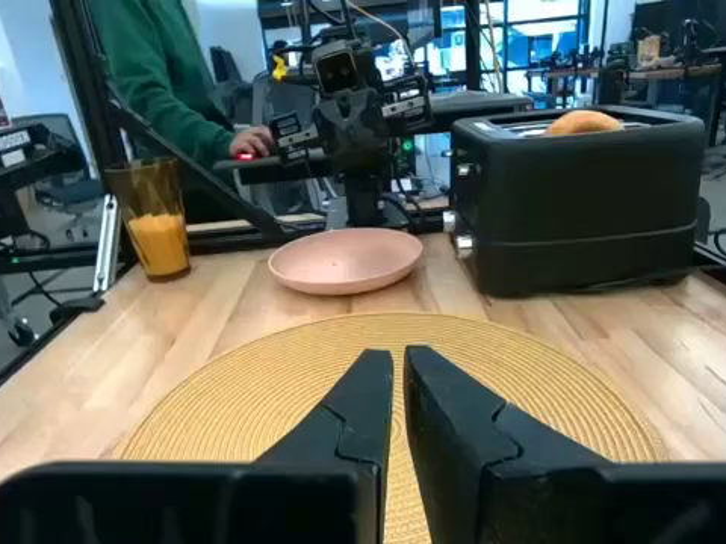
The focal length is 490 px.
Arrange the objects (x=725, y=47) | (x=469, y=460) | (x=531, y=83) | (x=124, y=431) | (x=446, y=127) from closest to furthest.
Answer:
(x=469, y=460) < (x=124, y=431) < (x=446, y=127) < (x=725, y=47) < (x=531, y=83)

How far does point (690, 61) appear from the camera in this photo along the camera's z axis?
368.4cm

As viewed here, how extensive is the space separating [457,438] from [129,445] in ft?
1.203

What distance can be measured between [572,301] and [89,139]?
0.666 metres

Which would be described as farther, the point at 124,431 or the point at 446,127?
the point at 446,127

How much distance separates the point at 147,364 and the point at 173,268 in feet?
0.755

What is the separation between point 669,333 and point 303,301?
1.205 feet

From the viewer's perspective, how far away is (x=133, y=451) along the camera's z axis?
14.06 inches

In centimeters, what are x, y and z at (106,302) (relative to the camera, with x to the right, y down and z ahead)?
(-33.2, 4.0, 62.8)

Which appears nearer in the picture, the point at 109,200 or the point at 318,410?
the point at 318,410

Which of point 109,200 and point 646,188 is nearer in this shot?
point 646,188

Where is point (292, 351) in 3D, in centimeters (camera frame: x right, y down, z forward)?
(-6.6, 7.5, 46.3)

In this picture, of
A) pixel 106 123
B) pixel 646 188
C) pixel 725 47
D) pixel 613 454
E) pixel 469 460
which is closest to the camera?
pixel 469 460

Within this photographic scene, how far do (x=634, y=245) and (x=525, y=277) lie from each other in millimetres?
113

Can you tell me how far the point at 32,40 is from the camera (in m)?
4.154

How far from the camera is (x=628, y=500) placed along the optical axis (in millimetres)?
36

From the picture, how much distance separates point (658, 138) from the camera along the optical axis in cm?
47.0

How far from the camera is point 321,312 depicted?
542 mm

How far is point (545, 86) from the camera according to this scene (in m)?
4.437

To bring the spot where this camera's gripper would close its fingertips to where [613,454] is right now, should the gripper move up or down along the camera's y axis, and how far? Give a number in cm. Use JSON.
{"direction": "down", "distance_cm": 9.7}

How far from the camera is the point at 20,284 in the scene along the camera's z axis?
3378mm

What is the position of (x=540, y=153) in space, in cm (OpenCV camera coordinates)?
(16.9, -11.3, 47.1)

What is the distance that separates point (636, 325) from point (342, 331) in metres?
0.274

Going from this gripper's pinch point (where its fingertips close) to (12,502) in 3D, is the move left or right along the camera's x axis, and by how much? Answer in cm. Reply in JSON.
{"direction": "left", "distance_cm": 3.5}

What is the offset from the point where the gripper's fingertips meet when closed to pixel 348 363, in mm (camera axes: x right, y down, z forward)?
(-22, 61, 325)

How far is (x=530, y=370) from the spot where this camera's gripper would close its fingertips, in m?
0.324

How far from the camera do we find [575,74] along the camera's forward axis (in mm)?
4263
